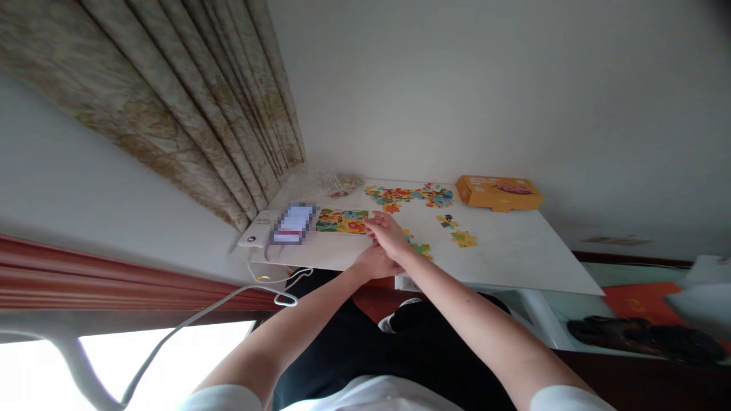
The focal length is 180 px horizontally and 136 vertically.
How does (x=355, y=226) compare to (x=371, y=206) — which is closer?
(x=355, y=226)

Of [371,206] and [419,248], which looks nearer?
[419,248]

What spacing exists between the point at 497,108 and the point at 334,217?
0.921 meters

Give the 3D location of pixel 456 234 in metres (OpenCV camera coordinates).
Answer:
(0.278, 0.111, 0.525)

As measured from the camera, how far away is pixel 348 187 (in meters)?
0.630

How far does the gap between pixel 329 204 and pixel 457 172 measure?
1.856 ft

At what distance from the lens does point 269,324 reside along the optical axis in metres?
0.300

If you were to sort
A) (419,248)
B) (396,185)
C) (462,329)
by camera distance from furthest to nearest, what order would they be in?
1. (396,185)
2. (419,248)
3. (462,329)

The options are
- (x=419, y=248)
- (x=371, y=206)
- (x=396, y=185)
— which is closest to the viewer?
(x=419, y=248)

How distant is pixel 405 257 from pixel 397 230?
75mm

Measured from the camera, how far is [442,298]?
298mm

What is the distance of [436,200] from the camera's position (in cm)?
62.6

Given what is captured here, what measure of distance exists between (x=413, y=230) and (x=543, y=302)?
2.021 feet

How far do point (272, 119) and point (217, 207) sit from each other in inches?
12.93

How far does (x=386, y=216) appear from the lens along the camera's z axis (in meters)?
0.433

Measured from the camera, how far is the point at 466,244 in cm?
50.1

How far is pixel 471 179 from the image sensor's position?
63.7cm

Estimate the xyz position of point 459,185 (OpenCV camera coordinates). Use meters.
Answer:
(0.361, -0.105, 0.662)

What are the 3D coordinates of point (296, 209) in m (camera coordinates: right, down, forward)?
(-0.193, 0.013, 0.523)

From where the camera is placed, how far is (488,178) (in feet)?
2.099

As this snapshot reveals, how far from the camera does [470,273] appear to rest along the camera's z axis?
0.437 meters

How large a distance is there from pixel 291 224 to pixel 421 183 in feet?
1.677

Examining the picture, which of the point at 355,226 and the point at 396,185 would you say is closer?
the point at 355,226
